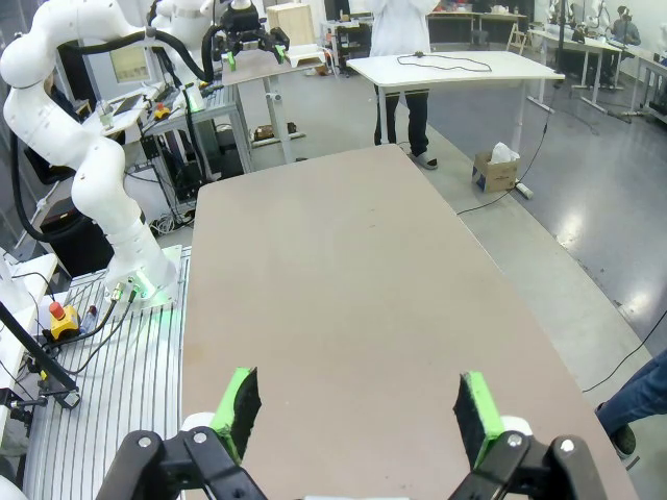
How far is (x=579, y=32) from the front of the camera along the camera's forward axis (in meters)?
3.222

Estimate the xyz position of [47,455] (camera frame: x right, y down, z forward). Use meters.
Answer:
(-0.653, 0.443, 0.586)

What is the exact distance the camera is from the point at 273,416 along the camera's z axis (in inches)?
20.04

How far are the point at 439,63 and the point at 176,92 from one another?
1.881 m

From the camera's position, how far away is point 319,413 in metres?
0.507

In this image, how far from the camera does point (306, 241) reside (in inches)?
31.24

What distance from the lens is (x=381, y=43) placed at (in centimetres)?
206.9

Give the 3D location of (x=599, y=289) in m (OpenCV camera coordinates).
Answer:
(1.406, 0.146, 1.624)

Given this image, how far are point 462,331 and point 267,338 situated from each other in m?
0.324

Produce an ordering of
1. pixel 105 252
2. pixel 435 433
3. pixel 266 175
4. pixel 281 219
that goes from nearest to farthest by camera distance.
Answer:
pixel 435 433 → pixel 281 219 → pixel 266 175 → pixel 105 252

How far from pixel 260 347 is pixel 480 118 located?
3433 mm

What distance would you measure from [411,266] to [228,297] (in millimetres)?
355

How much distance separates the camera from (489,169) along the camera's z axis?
7.312 ft

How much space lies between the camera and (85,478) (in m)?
0.554

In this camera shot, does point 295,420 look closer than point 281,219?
Yes

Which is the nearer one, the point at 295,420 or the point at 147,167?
the point at 295,420

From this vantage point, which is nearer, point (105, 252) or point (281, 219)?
point (281, 219)

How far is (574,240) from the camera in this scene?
1914 millimetres

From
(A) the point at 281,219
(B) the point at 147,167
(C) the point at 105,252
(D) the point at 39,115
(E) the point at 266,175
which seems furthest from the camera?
(B) the point at 147,167

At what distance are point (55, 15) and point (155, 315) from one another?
75.9 cm

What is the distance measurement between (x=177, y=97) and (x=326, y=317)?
7.566 feet

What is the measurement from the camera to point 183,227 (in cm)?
238.1

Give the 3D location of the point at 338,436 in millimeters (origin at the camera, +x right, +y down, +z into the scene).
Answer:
(6, 241, 475)
